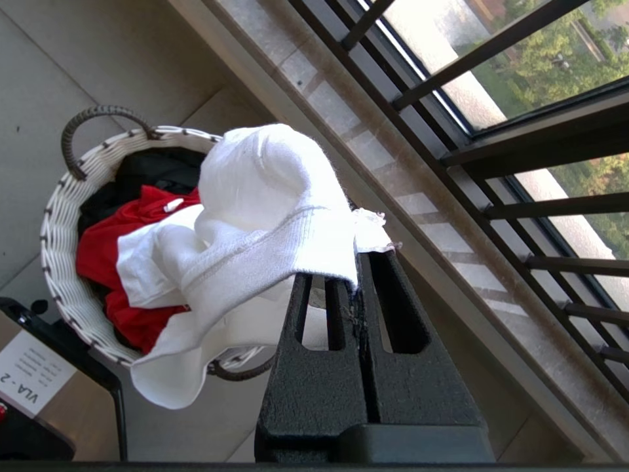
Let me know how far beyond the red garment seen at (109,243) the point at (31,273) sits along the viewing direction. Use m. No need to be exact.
around 0.27 m
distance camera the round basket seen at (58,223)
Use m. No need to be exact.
around 0.61 m
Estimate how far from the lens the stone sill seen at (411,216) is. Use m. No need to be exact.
around 0.82 m
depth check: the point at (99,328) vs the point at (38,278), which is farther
the point at (38,278)
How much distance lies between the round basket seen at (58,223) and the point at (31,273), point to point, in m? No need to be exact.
around 0.38 m
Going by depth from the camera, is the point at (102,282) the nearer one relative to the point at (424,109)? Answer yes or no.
yes
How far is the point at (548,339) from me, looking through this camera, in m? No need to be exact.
around 0.90 m
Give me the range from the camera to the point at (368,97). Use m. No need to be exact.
around 0.77 m
